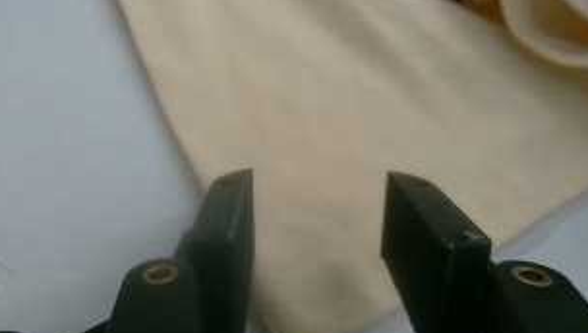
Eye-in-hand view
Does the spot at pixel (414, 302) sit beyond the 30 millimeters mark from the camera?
Yes.
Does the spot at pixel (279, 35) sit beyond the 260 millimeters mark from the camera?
No.
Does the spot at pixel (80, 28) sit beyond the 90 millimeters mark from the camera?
Yes.
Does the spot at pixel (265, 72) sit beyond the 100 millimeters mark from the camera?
Yes.
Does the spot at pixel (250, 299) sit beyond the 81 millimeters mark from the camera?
Yes.
